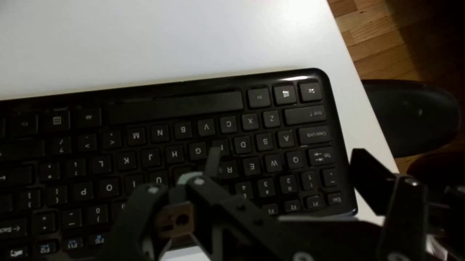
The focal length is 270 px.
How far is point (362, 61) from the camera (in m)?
1.06
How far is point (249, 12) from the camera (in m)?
0.26
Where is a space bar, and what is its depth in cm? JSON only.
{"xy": [165, 108], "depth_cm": 22.2}
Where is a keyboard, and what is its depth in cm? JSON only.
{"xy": [96, 142], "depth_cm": 21.2}
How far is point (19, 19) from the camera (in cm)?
23.4
